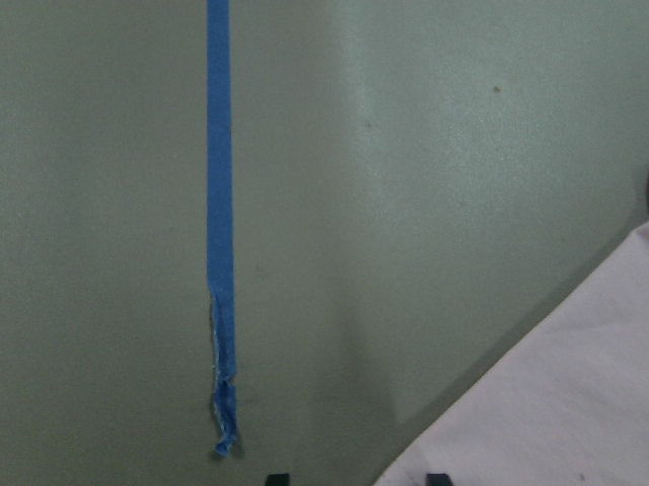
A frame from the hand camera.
<question>What is the depth value of the spot at (248,38)?
(A) 39.7 cm (B) 75.0 cm (C) 141.6 cm (D) 21.0 cm</question>
<answer>(D) 21.0 cm</answer>
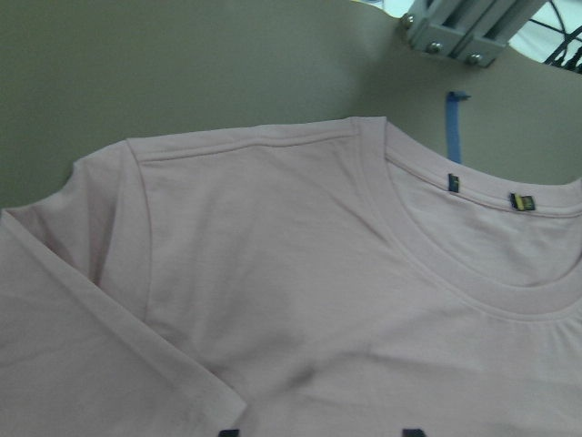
<question>What is the depth value of the spot at (61,154)?
(A) 44.7 cm (B) 20.8 cm</question>
<answer>(B) 20.8 cm</answer>
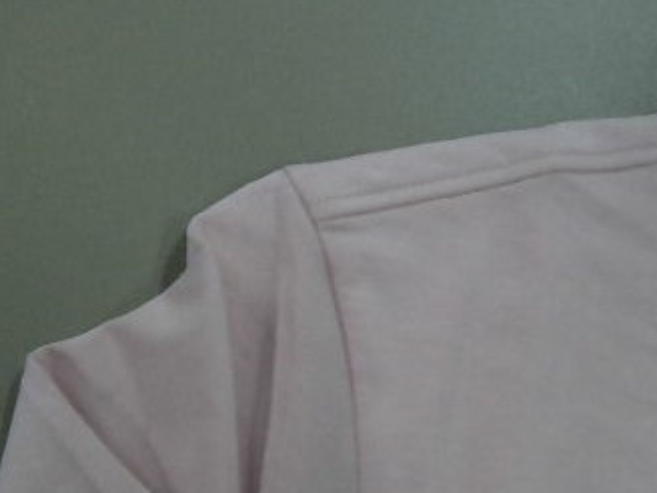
<question>What is the depth value of the spot at (291,203)?
(A) 34.9 cm (B) 9.2 cm (C) 22.4 cm (D) 14.4 cm</question>
<answer>(C) 22.4 cm</answer>
